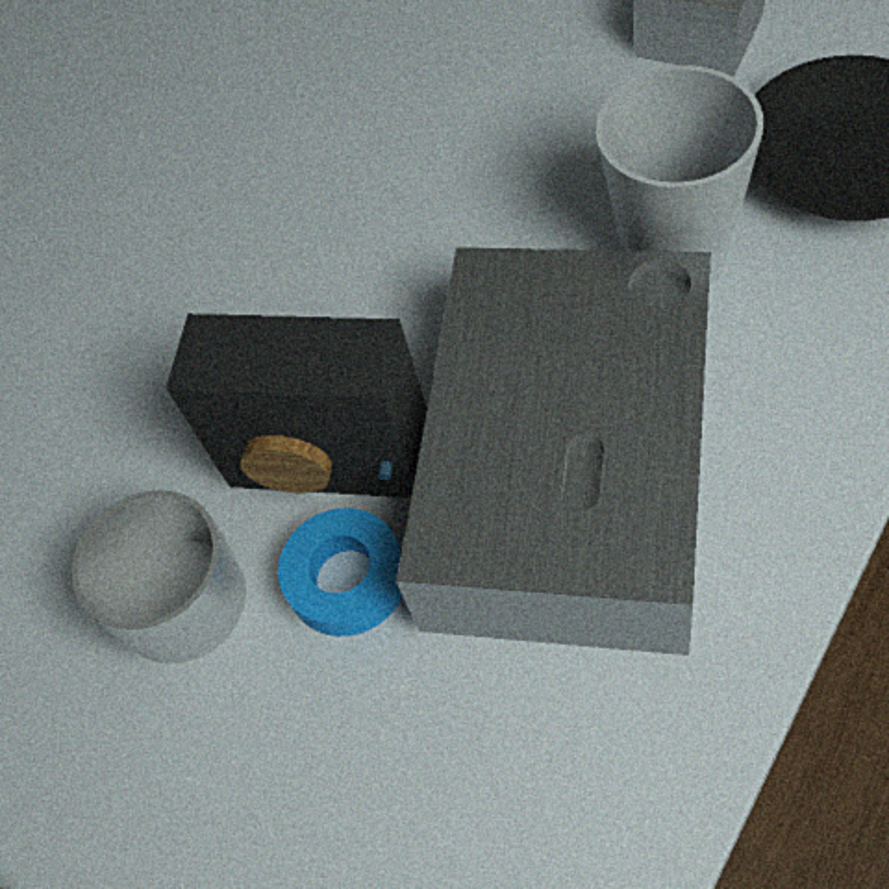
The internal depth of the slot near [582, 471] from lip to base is 0.007 m.
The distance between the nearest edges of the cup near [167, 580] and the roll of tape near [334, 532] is 0.021 m.
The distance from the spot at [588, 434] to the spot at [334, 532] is 0.143 m.
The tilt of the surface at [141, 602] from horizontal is 0°.
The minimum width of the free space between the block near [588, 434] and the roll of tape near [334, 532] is 0.011 m.
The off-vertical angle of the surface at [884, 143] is 90°.
